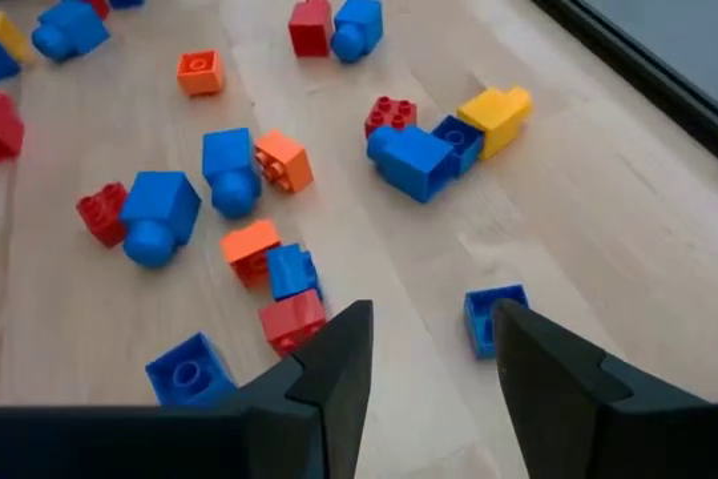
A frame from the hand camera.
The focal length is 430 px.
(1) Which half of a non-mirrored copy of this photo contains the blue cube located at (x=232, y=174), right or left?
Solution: Left
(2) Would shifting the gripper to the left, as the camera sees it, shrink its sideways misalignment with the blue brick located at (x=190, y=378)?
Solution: Yes
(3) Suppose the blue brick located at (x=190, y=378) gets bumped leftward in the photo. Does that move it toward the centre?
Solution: No
